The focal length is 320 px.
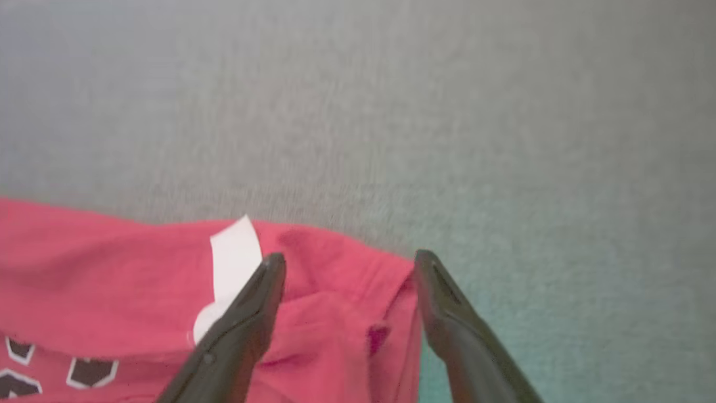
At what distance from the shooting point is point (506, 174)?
17.2 centimetres

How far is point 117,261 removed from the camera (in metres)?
0.16

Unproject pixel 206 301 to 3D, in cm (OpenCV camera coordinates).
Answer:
(-7.3, 4.8, 14.8)

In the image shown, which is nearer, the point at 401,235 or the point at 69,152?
the point at 401,235

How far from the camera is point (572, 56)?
8.14 inches

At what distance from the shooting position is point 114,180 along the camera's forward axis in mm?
200

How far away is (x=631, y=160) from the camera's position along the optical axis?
0.554 feet

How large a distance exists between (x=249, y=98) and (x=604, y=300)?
22.6 cm

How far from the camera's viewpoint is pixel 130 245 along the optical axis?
6.18 inches

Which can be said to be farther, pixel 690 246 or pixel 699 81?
pixel 699 81

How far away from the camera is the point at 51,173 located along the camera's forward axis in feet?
0.70

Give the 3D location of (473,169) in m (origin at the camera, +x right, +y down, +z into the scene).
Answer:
(0.061, -0.017, 0.175)

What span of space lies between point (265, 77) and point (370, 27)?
0.08 m

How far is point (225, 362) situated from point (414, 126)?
161 mm

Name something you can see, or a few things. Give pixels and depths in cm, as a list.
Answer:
- white tag (233, 256): 15.4 cm

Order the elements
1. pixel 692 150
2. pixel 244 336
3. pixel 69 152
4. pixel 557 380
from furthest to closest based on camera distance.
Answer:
1. pixel 69 152
2. pixel 692 150
3. pixel 557 380
4. pixel 244 336

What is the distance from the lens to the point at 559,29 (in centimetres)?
22.0

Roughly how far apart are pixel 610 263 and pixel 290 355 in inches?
5.84
